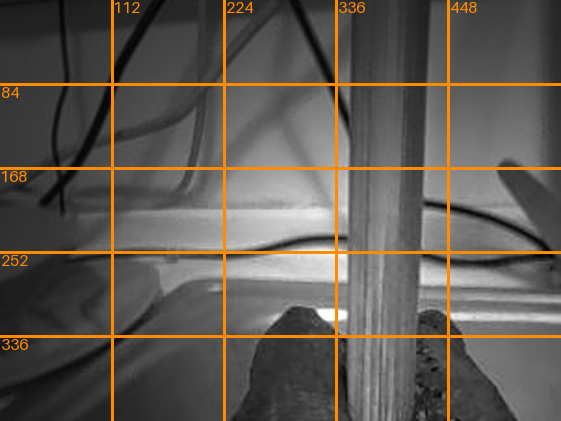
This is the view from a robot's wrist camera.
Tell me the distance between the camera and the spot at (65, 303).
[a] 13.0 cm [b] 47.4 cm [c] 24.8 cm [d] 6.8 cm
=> b
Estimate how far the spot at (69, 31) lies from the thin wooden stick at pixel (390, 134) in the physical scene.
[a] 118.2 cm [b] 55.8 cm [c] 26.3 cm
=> b
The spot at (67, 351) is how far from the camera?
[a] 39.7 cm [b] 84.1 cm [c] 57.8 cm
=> a
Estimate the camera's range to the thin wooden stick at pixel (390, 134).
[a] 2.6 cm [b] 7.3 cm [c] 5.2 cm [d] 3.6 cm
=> b
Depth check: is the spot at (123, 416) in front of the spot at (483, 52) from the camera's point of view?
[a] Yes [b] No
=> a
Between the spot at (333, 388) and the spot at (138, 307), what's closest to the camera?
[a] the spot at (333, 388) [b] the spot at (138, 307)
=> a
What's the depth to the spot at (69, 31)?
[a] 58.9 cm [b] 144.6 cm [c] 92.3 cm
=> a
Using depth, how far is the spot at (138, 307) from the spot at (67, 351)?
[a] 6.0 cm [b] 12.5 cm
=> a
